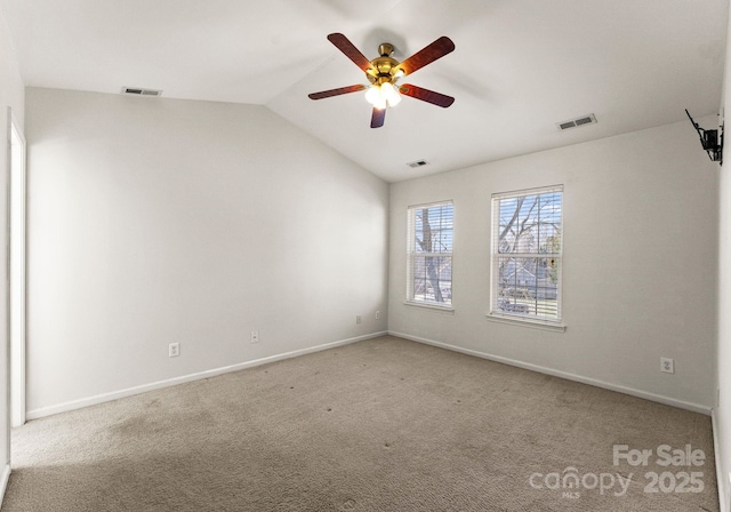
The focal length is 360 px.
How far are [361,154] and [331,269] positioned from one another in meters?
1.62

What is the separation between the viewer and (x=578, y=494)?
1.95 meters

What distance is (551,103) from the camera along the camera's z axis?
3119 mm

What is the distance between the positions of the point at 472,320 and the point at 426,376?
116 cm

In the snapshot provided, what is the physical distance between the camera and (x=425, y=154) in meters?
4.48

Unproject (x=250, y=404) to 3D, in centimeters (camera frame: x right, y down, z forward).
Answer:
(-99, 128, 307)

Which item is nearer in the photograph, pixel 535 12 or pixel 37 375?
pixel 535 12

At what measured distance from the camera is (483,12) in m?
2.36

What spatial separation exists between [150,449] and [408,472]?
5.58ft

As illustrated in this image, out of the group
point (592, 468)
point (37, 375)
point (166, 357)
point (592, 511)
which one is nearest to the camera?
point (592, 511)

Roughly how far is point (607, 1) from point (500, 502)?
291 centimetres

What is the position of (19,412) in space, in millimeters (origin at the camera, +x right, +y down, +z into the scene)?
(-2613, 1179, 2686)

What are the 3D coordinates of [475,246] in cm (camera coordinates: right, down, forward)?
(141, -12, 454)

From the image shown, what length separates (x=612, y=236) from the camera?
3.40 metres

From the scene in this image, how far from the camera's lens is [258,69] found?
3.11 metres

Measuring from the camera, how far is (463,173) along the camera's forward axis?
4680mm

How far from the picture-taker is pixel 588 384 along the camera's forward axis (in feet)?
11.6

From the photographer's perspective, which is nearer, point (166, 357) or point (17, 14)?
point (17, 14)

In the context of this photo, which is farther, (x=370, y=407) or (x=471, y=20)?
(x=370, y=407)

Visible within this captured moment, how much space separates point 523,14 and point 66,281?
399 cm

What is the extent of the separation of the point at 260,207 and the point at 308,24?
208cm

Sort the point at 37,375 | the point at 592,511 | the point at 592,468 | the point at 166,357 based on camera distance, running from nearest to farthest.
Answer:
the point at 592,511, the point at 592,468, the point at 37,375, the point at 166,357

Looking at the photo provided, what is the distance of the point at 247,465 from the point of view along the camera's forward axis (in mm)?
2189
